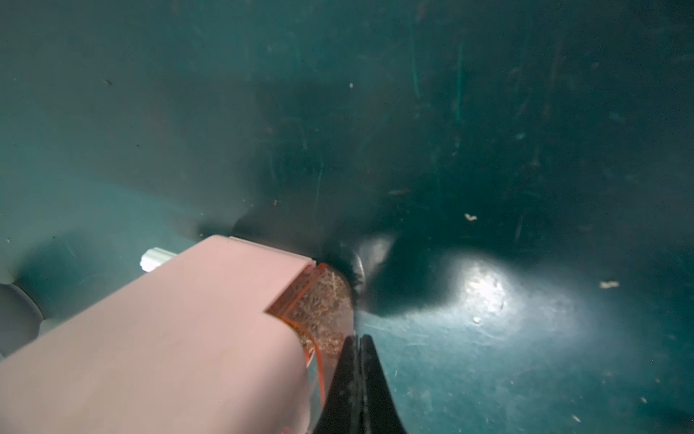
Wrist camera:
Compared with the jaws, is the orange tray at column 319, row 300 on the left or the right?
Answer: left
